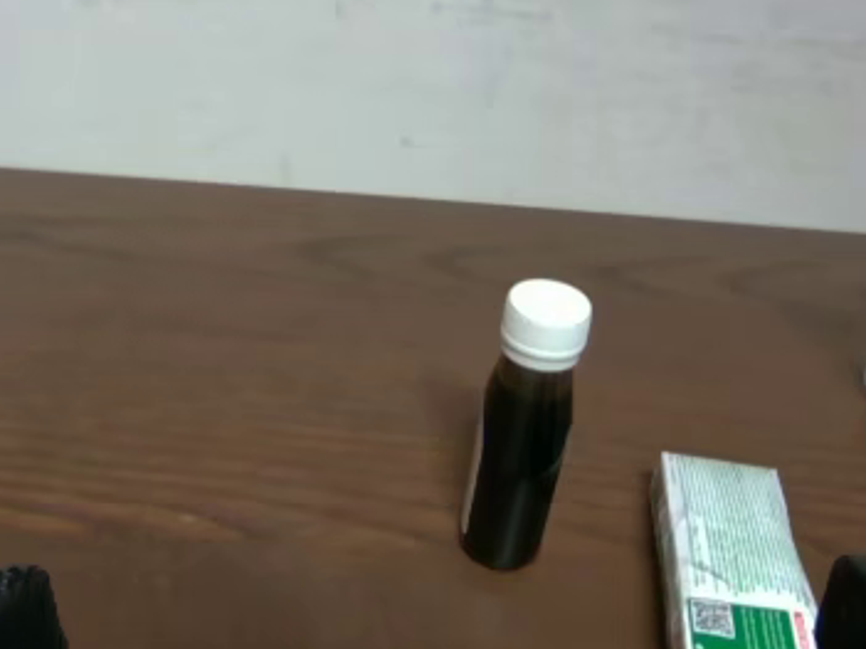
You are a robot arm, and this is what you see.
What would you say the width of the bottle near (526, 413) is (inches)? Just about 1.3 inches.
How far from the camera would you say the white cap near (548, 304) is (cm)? The white cap near (548, 304) sits about 27.1 centimeters away.
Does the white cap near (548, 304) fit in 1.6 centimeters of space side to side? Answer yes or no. No.
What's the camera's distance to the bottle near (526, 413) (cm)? Looks like 28.1 centimeters.
